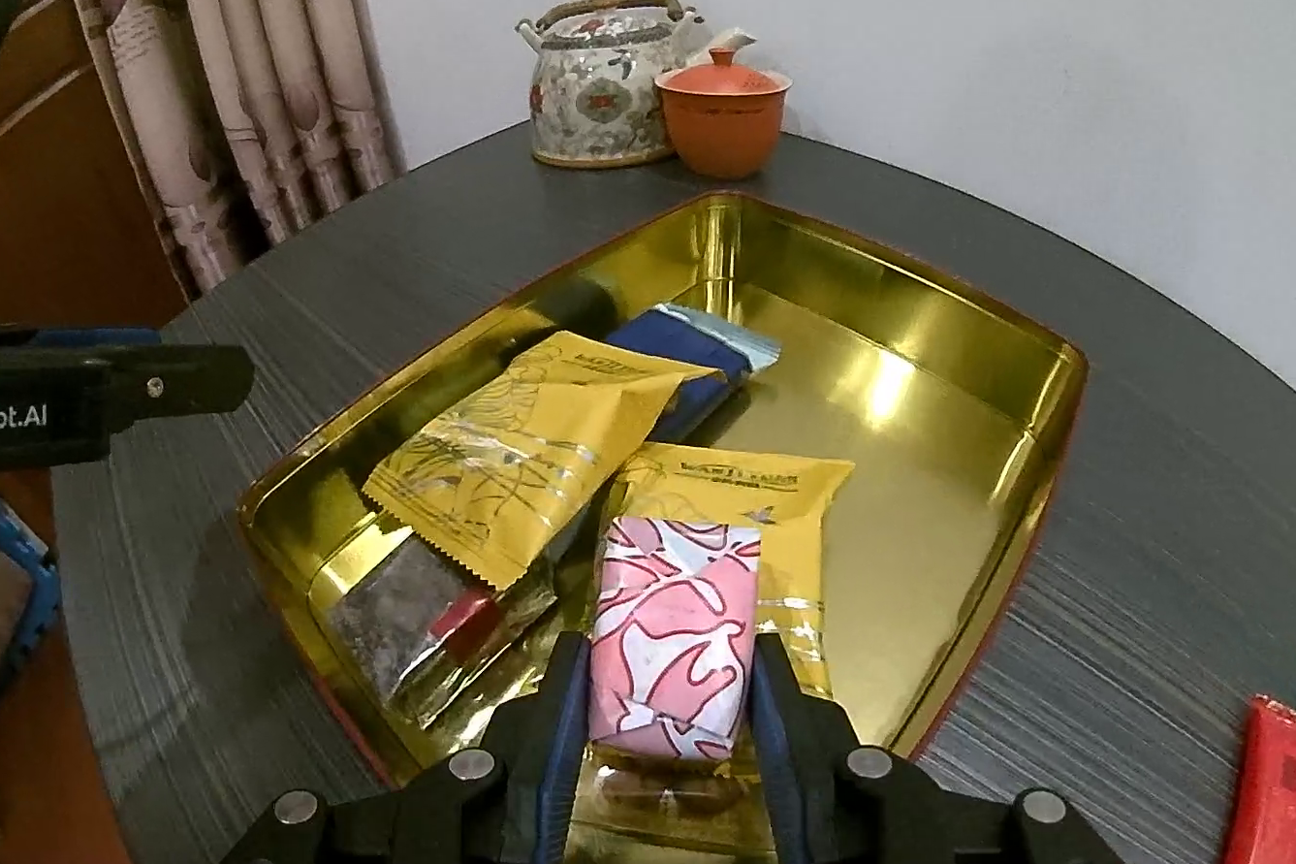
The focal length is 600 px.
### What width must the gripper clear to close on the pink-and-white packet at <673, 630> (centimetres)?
3.1 centimetres

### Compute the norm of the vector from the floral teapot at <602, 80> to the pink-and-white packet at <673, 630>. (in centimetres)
38.4 centimetres

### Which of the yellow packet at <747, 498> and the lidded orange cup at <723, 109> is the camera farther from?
The lidded orange cup

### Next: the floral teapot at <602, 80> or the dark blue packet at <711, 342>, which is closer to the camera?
The dark blue packet

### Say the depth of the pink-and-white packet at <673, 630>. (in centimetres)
11.0 centimetres

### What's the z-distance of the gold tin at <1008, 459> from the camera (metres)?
0.207 metres

